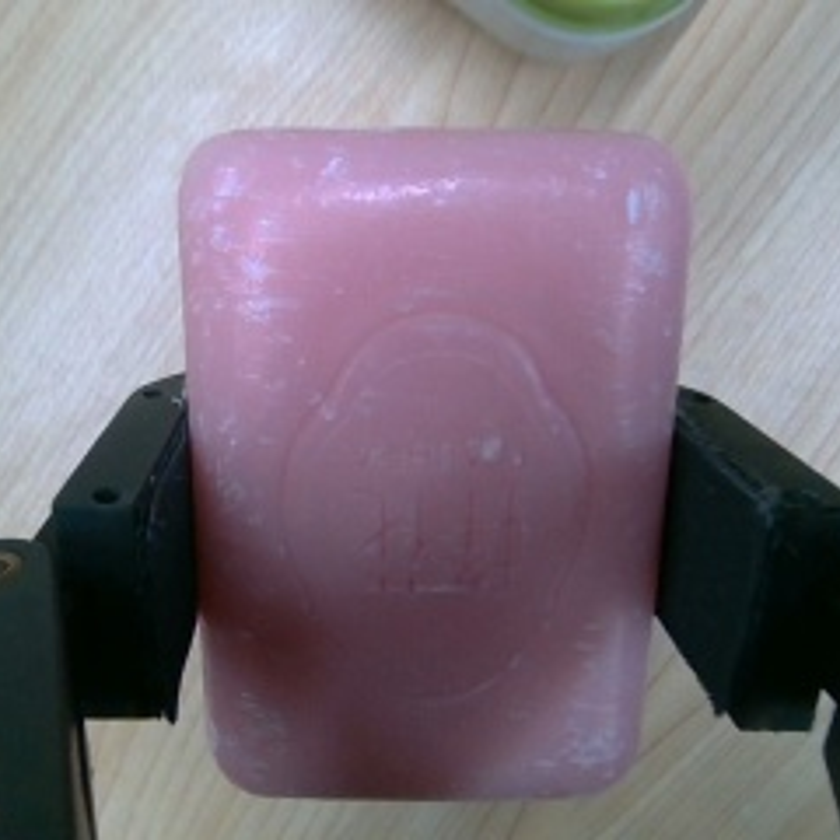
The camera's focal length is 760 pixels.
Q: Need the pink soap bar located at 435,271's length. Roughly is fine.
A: 7 cm
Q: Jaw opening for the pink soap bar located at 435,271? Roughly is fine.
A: 5 cm
